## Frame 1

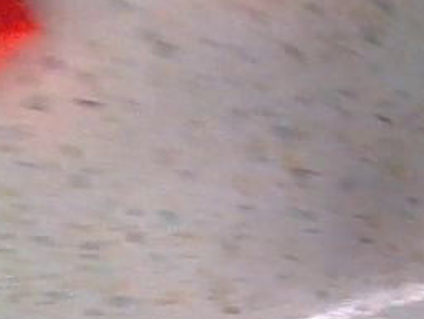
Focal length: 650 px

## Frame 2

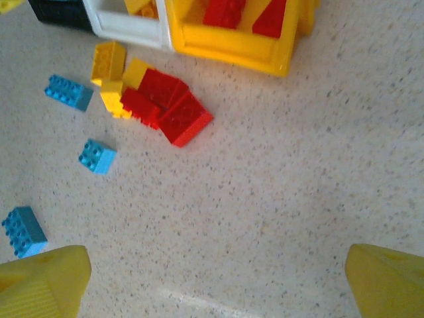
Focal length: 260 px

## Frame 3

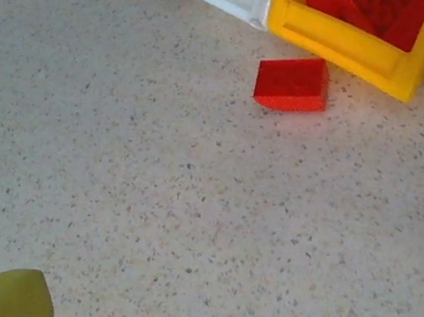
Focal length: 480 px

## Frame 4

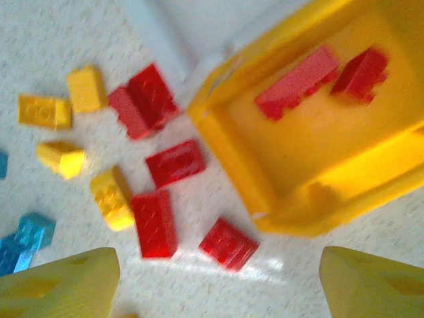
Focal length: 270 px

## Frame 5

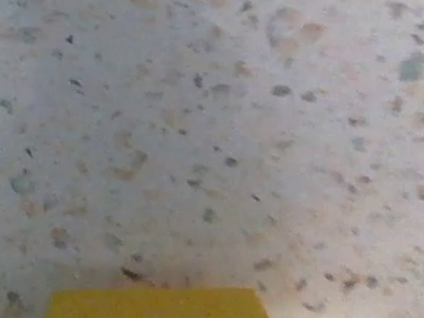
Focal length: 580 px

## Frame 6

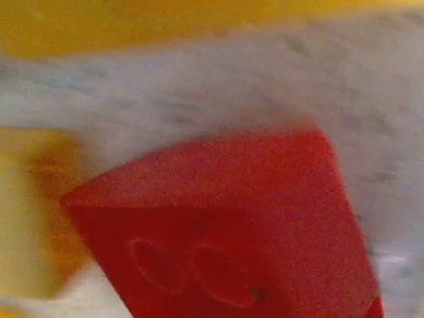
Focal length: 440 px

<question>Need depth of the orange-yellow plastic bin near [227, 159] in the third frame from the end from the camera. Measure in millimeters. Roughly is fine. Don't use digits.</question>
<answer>two hundred six millimetres</answer>
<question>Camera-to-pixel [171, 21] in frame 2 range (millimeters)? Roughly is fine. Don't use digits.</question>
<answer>two hundred forty millimetres</answer>
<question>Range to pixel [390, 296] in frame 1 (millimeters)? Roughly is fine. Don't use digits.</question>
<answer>one hundred thirty-three millimetres</answer>
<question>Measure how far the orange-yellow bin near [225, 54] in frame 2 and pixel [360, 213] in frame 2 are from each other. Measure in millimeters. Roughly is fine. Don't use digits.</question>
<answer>one hundred seventy-six millimetres</answer>
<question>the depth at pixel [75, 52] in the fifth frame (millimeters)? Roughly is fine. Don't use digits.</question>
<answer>eighty-nine millimetres</answer>
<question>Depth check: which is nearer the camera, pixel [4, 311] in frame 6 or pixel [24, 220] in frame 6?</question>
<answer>pixel [24, 220] in frame 6</answer>
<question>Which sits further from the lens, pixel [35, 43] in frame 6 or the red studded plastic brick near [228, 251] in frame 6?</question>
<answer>pixel [35, 43] in frame 6</answer>
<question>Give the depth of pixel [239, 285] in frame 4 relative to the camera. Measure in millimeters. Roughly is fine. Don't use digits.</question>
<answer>two hundred sixty-four millimetres</answer>
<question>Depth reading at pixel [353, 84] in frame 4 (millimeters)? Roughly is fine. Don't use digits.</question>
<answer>one hundred seventy-two millimetres</answer>
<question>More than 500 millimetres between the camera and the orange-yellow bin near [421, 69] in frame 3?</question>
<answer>nope</answer>
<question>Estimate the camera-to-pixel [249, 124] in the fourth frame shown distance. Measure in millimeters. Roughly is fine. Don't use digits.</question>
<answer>two hundred thirty-eight millimetres</answer>
